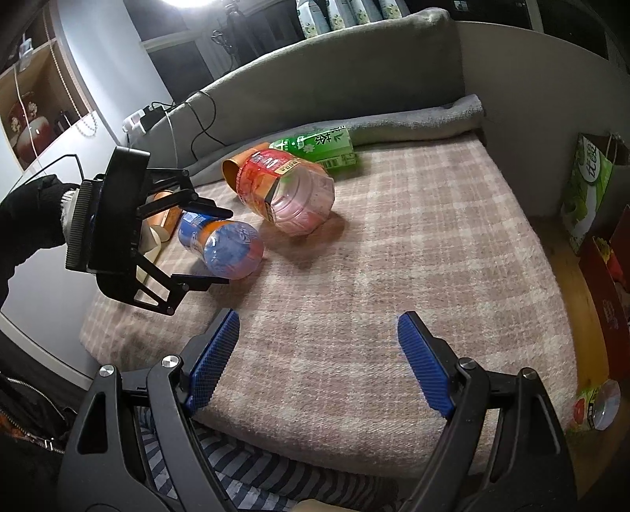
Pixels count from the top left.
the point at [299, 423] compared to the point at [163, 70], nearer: The point at [299, 423]
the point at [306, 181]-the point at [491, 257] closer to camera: The point at [491, 257]
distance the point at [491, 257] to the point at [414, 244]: 7 cm
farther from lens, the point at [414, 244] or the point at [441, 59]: The point at [441, 59]
